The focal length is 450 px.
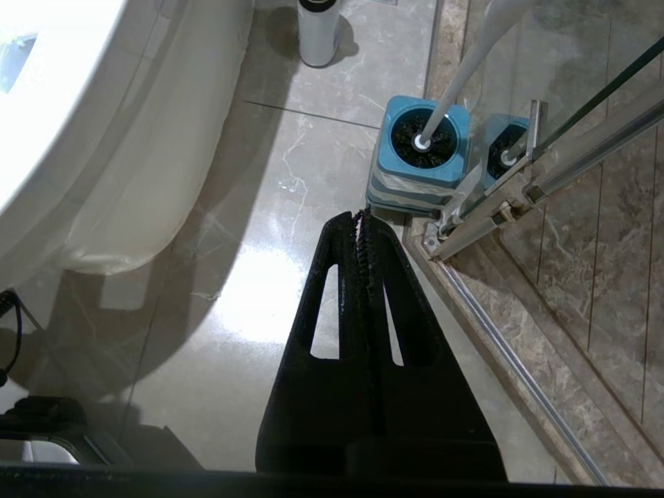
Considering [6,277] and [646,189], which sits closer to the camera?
[6,277]

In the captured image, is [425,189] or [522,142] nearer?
[522,142]

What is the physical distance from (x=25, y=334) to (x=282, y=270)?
1.207 ft

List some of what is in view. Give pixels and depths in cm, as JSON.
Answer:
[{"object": "white-grey cylinder", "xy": [318, 31], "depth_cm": 61.8}, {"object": "holder", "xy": [420, 173], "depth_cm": 50.4}]

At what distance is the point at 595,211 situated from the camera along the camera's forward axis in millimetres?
641

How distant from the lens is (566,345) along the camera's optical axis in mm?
577

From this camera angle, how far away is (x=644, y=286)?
61.3cm

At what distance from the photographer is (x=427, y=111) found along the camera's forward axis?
1.732 feet

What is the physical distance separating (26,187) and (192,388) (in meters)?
0.40

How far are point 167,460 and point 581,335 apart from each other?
1.846ft

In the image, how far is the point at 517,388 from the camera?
566 millimetres

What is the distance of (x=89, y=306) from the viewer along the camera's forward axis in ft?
1.99

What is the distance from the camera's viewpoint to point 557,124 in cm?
31.7

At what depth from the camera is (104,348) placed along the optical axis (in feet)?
1.95

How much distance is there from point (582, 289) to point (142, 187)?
1.892ft

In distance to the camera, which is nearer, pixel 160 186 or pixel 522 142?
pixel 522 142

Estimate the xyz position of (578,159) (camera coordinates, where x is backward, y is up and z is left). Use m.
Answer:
(-0.291, 0.057, -0.156)

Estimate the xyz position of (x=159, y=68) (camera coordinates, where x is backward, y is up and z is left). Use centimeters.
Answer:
(-35.2, 14.6, 14.0)
